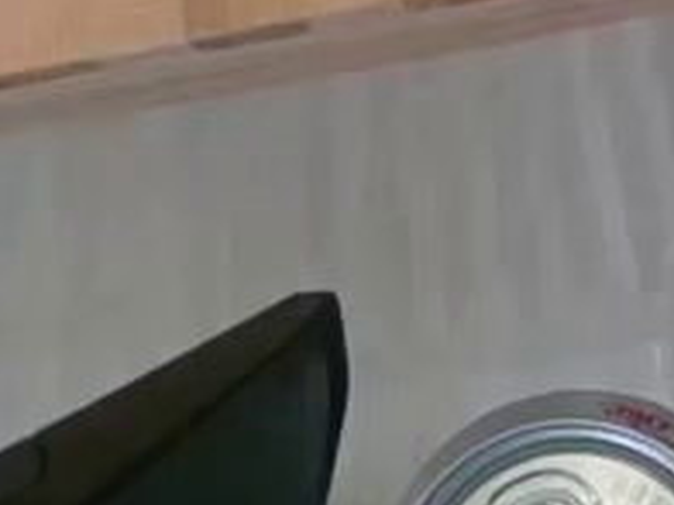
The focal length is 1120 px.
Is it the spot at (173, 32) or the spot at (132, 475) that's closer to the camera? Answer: The nearer one is the spot at (132, 475).
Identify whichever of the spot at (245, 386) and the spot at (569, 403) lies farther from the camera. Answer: The more distant is the spot at (569, 403).
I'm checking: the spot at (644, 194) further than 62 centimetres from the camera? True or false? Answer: False.
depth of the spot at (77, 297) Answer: About 32.9 centimetres.
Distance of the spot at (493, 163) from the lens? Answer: 30.5 centimetres from the camera.
